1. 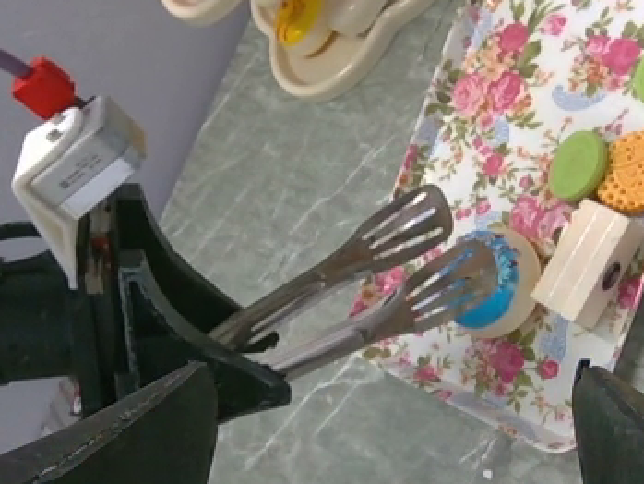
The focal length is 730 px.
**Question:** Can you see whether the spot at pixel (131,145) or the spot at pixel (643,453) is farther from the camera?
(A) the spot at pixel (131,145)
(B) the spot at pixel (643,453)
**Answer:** A

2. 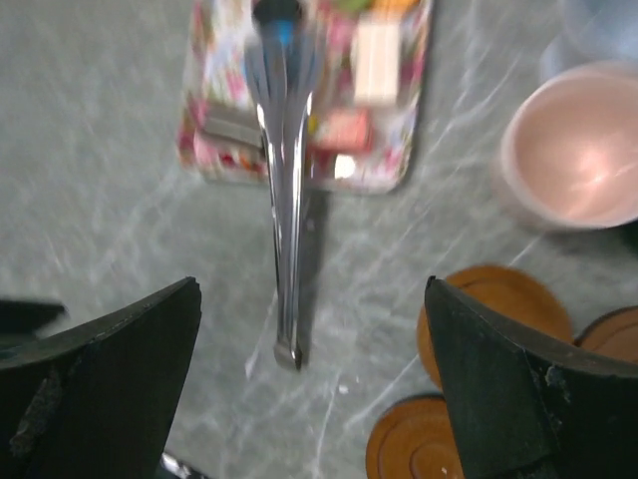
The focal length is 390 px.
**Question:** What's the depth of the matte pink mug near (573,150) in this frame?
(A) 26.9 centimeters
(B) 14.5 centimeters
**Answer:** A

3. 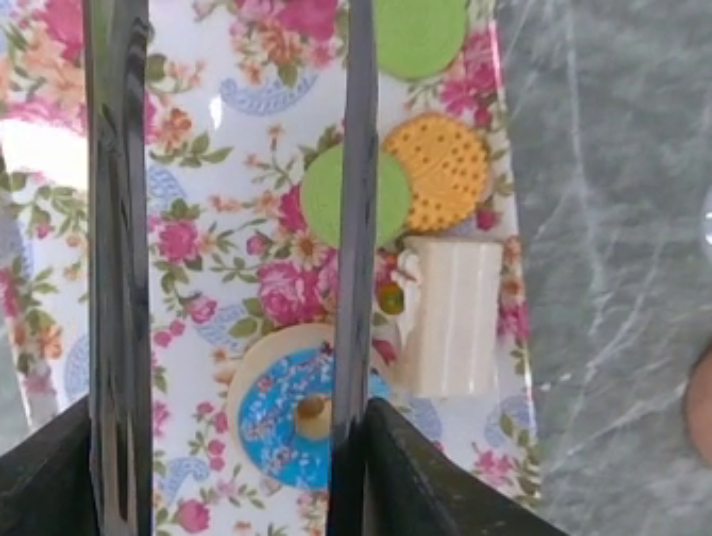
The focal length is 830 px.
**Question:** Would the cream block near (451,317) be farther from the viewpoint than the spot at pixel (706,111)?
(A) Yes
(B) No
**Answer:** B

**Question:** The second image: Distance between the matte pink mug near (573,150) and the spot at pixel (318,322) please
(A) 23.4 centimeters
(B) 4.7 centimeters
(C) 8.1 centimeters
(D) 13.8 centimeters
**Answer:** A

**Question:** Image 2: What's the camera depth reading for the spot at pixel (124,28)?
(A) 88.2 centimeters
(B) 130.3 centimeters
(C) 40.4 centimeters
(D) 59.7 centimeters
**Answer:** C

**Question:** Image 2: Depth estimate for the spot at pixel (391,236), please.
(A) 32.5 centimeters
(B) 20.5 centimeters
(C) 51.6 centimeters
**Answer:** A

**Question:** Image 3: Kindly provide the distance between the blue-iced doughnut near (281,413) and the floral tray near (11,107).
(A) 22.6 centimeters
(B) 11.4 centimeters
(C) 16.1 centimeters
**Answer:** C

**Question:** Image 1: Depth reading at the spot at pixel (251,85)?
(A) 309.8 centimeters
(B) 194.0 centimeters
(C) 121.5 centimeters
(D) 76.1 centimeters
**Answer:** D

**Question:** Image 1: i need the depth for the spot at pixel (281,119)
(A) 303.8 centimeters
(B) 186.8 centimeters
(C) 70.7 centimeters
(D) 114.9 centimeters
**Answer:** C

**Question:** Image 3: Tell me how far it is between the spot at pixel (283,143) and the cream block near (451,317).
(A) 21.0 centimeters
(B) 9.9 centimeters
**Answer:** B

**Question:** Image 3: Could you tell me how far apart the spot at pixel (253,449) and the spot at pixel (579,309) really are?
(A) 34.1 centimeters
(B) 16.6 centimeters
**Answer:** B

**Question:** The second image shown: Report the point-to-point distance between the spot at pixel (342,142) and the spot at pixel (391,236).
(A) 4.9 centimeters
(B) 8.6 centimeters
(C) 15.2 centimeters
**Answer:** B

